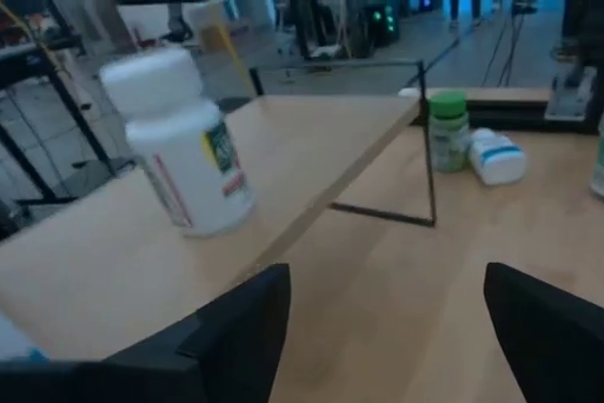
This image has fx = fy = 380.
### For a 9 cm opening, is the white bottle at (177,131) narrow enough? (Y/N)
Y

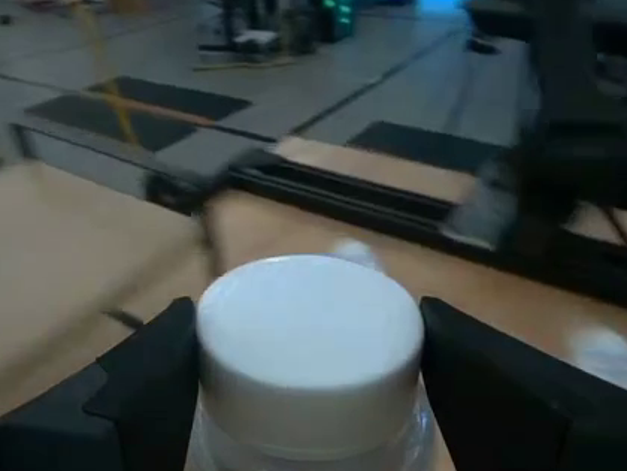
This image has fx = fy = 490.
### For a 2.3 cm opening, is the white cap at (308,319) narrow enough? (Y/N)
N

